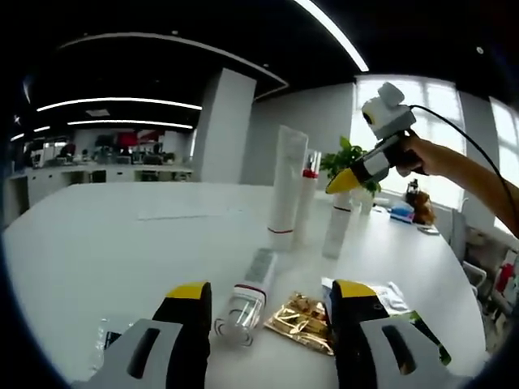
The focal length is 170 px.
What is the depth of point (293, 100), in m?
2.69
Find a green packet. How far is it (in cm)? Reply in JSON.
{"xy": [390, 296], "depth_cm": 14.6}
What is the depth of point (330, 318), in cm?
11.9
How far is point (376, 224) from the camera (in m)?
0.55
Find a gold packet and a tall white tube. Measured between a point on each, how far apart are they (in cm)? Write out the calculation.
Gold packet: at (300, 320), depth ≈ 12.1 cm
Tall white tube: at (293, 142), depth ≈ 22.9 cm
Offset across the image ≈ 18.7 cm
Depth offset = 22.9 - 12.1 = 10.8 cm
Total distance = sqrt(offset across the image^2 + depth offset^2) = sqrt(18.7^2 + 10.8^2) = 21.6 cm
